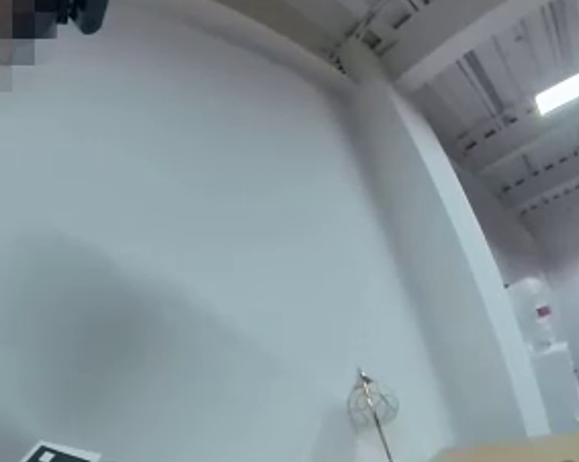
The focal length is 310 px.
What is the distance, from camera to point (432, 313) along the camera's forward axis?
1.200 m

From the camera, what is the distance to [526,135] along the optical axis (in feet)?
9.324

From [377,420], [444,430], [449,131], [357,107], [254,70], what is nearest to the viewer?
[377,420]

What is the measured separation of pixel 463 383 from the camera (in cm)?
103.3

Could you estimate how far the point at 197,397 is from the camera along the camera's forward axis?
1.755 feet

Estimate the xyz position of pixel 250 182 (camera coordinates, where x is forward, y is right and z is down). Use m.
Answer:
(0.971, -0.115, -0.144)

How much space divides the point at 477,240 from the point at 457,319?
53.1cm

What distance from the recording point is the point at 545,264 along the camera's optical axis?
4395 millimetres

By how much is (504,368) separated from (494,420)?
227 mm

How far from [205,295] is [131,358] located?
210 mm

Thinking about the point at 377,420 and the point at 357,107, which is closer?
the point at 377,420

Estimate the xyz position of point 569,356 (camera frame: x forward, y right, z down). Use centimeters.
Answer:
(122.8, 161.2, 61.1)

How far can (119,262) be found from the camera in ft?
1.999

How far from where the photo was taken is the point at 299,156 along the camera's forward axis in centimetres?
122.2

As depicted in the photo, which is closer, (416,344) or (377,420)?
(377,420)

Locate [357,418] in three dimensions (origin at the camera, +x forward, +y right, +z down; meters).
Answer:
(0.644, 0.156, 0.451)

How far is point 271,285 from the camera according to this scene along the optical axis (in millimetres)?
801

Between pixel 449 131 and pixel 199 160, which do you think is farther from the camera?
pixel 449 131

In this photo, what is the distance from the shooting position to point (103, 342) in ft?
1.655

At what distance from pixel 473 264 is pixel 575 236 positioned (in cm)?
510.9

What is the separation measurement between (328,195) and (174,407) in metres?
0.905

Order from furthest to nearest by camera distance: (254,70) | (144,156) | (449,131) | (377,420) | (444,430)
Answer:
(449,131)
(254,70)
(444,430)
(144,156)
(377,420)

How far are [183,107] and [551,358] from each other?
6.888 ft
